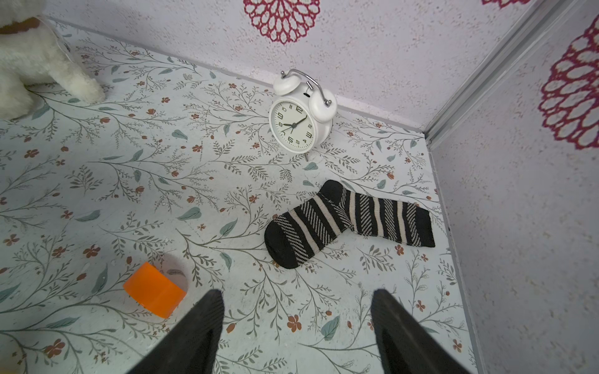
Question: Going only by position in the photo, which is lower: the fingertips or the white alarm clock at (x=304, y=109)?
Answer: The fingertips

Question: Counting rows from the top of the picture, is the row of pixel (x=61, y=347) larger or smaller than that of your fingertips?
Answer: Larger

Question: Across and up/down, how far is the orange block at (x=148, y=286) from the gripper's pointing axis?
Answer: Left: 16.9cm, down: 11.5cm

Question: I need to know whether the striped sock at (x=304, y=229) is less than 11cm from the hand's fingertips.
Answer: Nope

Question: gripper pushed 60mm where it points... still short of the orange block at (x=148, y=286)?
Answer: Yep

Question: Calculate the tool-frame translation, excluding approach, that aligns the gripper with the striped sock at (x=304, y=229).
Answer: Right: 1.0cm, down: 12.6cm

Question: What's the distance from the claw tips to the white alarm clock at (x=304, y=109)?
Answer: About 29.1cm

